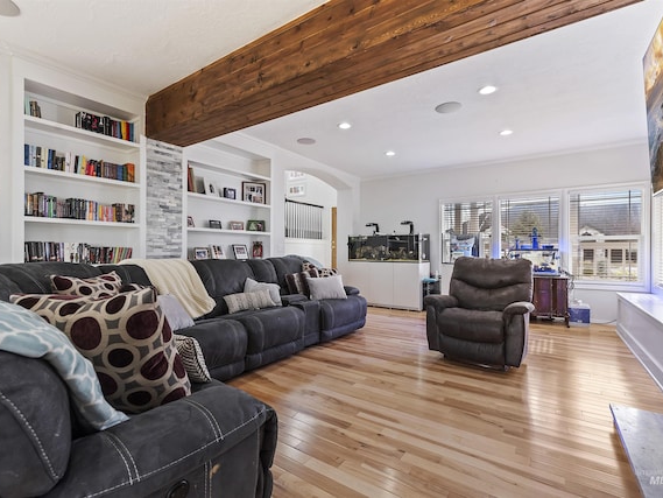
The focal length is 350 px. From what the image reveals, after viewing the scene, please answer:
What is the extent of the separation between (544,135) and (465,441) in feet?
13.8

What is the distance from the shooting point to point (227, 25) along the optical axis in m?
2.41

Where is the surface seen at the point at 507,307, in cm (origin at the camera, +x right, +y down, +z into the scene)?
(145, 48, 294)

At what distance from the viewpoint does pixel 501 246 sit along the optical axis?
19.2ft

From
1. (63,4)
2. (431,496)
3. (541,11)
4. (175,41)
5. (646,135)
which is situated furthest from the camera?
(646,135)

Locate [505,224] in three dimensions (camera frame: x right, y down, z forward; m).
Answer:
(2.86, -0.40, 5.86)

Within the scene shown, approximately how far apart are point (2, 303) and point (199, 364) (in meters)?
0.75

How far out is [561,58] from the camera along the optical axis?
2.79 m

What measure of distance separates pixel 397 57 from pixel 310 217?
6.43m

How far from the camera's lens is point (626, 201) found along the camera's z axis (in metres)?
5.00

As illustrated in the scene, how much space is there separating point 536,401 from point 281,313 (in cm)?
202

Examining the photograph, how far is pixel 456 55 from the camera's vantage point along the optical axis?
2.15 metres

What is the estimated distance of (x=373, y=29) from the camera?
2084 millimetres

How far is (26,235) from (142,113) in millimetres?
1612

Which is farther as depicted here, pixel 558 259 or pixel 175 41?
pixel 558 259

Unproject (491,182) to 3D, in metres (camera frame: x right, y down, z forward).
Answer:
(2.67, -1.11, 5.95)

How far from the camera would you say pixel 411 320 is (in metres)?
5.07

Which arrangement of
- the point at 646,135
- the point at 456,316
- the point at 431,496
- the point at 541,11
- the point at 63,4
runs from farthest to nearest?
the point at 646,135
the point at 456,316
the point at 63,4
the point at 541,11
the point at 431,496

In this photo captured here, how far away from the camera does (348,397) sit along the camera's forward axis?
2.39 meters

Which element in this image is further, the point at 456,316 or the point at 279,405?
the point at 456,316

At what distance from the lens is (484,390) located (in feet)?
8.34

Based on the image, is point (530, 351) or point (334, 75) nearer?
point (334, 75)

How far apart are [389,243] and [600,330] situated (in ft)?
10.4
